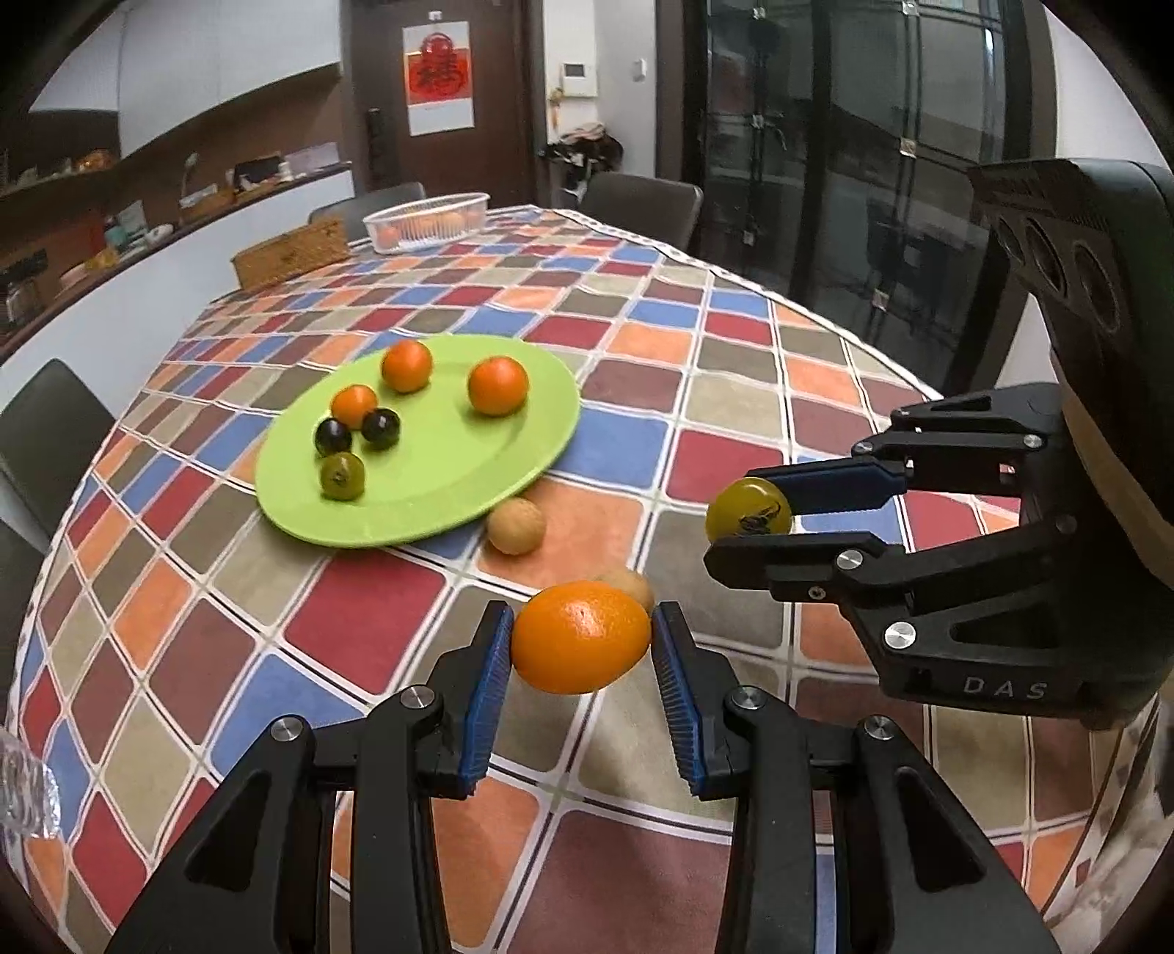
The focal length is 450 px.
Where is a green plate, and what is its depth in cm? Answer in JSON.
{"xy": [454, 461], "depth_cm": 25.8}
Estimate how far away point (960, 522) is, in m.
0.220
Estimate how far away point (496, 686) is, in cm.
9.4
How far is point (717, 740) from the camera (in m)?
0.071
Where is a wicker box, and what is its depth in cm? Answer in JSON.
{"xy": [312, 246], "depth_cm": 69.6}
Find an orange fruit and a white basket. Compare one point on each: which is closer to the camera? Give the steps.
Orange fruit: pixel (580, 634), depth: about 10.7 cm
White basket: pixel (438, 220), depth: about 67.5 cm
Depths: 10.7 < 67.5
Answer: orange fruit
